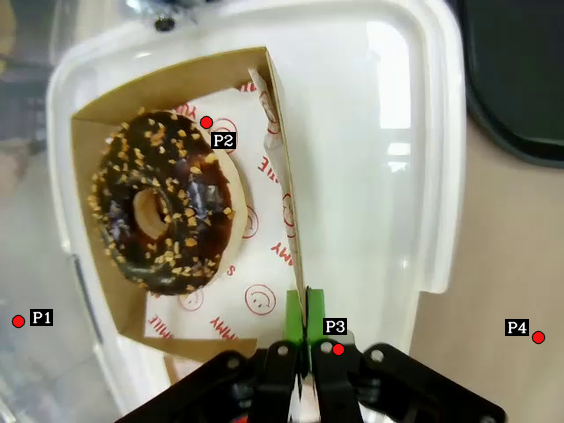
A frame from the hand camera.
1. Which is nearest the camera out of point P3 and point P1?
The closer one is point P3.
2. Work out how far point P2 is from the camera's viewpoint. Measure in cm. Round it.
Depth: 14 centimeters.
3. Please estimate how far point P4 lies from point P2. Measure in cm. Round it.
Approximately 27 centimeters.
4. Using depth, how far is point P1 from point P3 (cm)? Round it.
Roughly 27 centimeters.
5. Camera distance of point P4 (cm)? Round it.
It's roughly 17 centimeters from the lens.
